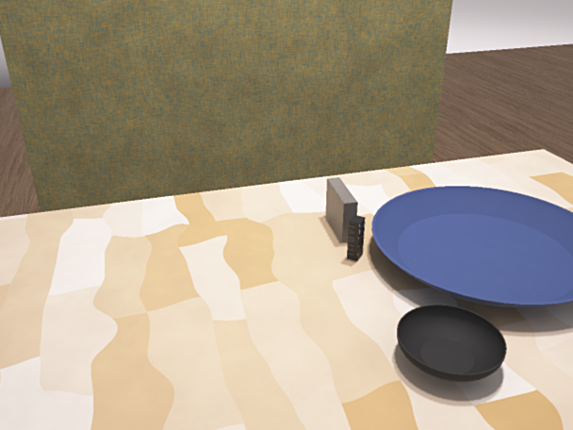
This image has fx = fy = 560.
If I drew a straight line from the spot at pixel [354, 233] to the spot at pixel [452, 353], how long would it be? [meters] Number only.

0.18

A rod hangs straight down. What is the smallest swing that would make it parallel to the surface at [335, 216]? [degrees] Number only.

0

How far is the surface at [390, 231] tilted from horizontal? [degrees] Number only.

39

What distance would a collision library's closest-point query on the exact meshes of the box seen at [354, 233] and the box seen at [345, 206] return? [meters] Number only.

0.02

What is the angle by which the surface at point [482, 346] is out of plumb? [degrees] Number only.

60

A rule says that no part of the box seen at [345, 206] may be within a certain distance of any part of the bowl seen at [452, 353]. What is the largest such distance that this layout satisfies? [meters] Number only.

0.16

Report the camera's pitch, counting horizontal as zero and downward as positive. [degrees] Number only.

28

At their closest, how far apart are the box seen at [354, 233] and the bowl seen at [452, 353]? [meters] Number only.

0.12

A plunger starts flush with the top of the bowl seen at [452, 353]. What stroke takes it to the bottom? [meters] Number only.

0.02

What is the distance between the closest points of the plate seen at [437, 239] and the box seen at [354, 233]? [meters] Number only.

0.01

